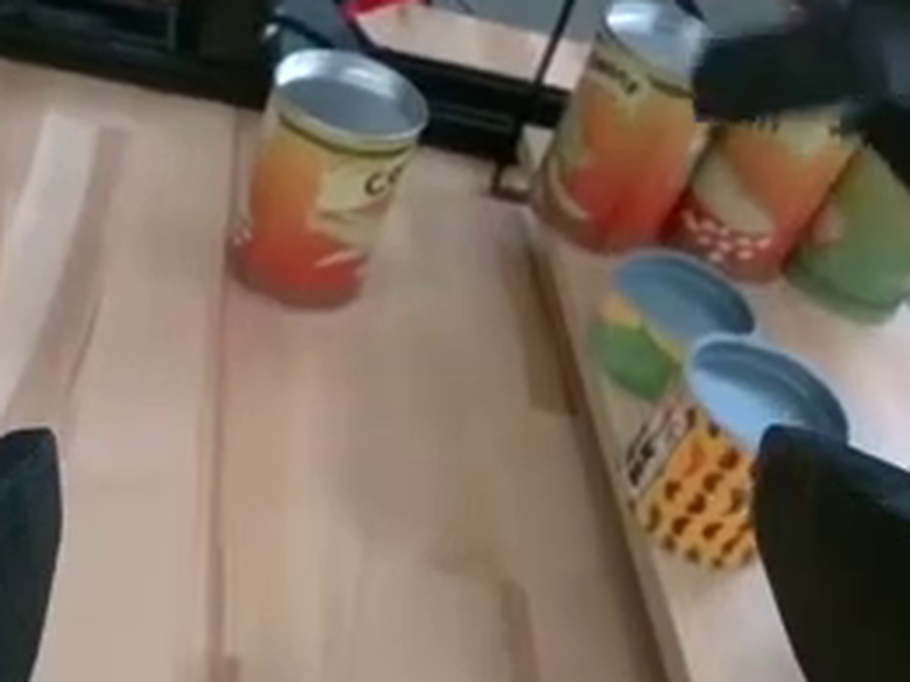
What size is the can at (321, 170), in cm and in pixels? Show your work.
Actual size ≈ 11.4 cm
Endpoints: (273, 294), (366, 56)
Size in the image = √((366 - 273)² + (294 - 56)²) = 256 px
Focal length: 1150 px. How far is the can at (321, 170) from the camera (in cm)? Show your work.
Depth = focal length × actual size / size in the image = 1150 × 11.4 / 256 = 51.2 cm
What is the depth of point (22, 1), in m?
0.628
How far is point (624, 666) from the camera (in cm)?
41.9
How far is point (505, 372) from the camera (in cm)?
53.0
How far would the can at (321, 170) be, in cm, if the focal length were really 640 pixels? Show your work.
Depth = focal length × actual size / size in the image = 640 × 11.4 / 256 = 28.5 cm
